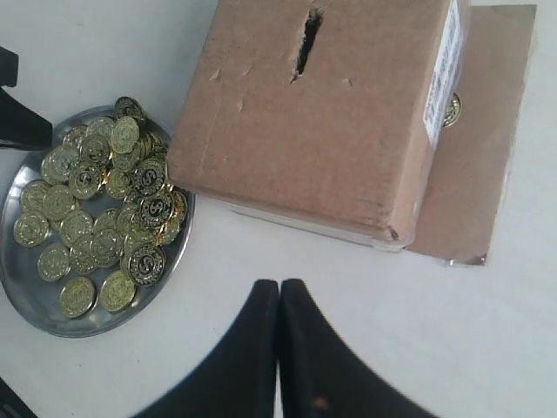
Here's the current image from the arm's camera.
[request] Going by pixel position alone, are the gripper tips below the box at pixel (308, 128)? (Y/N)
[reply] Y.
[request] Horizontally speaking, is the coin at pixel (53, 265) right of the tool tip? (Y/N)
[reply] N.
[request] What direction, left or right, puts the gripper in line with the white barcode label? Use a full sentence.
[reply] To line up with the white barcode label, the gripper must shift right.
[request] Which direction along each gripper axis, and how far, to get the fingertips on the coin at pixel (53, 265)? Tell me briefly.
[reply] The gripper should go 0.191m left, 0.114m down and 0.229m forward.
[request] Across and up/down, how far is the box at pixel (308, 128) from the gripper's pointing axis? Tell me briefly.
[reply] Move 0.016m right and 0.027m up.
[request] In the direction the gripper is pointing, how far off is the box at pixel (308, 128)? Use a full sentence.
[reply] Moving straight along its axis, the tool tip reaches the level of the box at pixel (308, 128) after 0.121m.
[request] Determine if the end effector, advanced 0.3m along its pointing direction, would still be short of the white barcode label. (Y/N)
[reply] N.
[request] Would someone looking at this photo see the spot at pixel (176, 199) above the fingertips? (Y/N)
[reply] Y.
